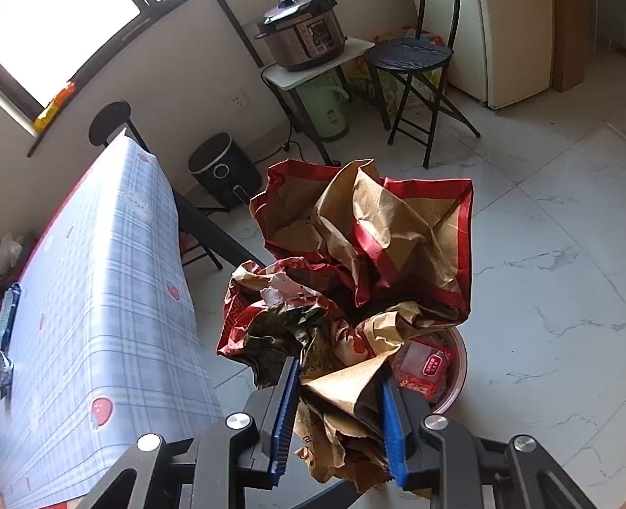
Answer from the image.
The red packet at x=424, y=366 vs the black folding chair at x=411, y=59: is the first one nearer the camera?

yes

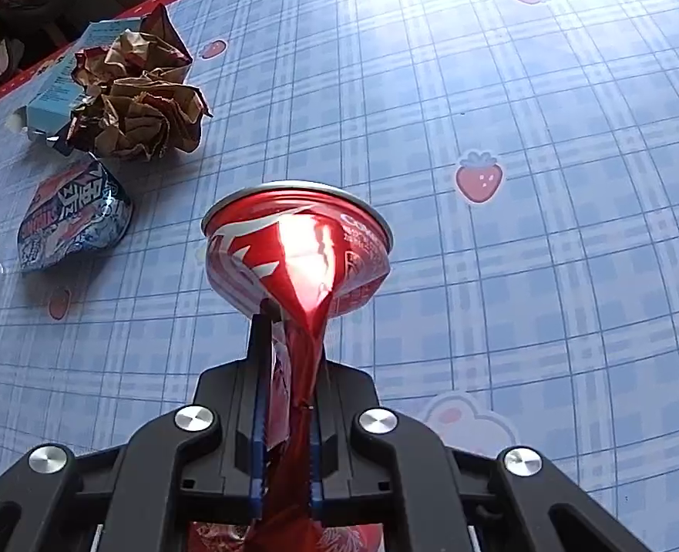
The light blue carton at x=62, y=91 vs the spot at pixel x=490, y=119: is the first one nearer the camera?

no

